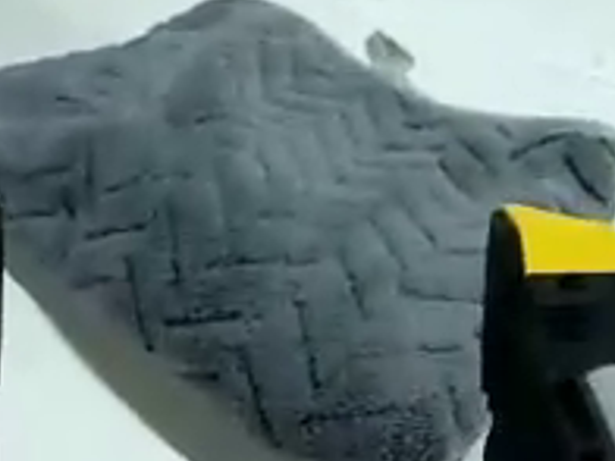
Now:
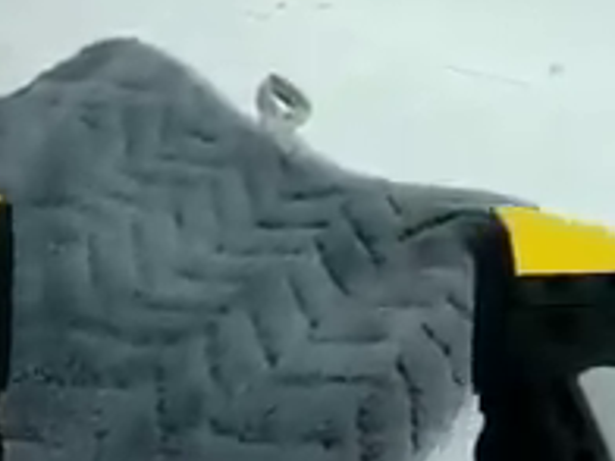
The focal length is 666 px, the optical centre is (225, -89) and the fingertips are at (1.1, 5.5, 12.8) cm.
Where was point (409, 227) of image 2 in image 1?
[517, 149]
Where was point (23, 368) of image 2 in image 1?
[215, 256]
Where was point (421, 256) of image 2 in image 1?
[529, 171]
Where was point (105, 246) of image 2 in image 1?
[269, 153]
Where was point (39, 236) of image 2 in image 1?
[204, 146]
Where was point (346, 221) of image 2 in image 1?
[460, 144]
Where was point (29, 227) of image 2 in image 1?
[187, 143]
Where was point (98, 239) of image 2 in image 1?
[263, 148]
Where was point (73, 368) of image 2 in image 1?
[266, 249]
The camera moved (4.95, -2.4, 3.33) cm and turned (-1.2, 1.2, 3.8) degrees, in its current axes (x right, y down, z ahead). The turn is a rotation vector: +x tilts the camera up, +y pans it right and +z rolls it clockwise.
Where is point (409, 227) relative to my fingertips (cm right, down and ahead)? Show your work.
In image 1: (517, 149)
Lens distortion: significant, but it mostly cancels in the depth
Corrected for the turn = (517, 149) rotated by (1.2, -1.2, -3.8) degrees = (513, 112)
Shift in y = 112 − 227 = -115 px
Pixels from centre = 112 − (-89) = 201 px
Depth = (focal length × move down − pixels from centre × move ahead) / shift = (666 × (-2.4) − 201 × 3.33) / (-115) = (-1598.4 − 669.33) / (-115) = -2267.73 / (-115) = 19.7 cm
Right of the camera ≈ 6.1 cm
Down from the camera ≈ 10.5 cm
Offset = (right, down, depth) − fingertips = (6.1, 10.5, 19.7) − (1.1, 5.5, 12.8) = (5.0, 5.0, 6.9) cm
Is that point where the fingertips would close? no
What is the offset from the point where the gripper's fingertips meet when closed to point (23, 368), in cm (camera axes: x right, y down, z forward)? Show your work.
In image 1: (215, 256)
Lens distortion: too large to triangulate
Estimated depth ≈ 13.3 cm
Right of the camera ≈ -5.1 cm
Down from the camera ≈ 11.5 cm
Offset = (right, down, depth) − fingertips = (-5.1, 11.5, 13.3) − (1.1, 5.5, 12.8) = (-6.2, 6.0, 0.5) cm
Is that point where the fingertips would close? no
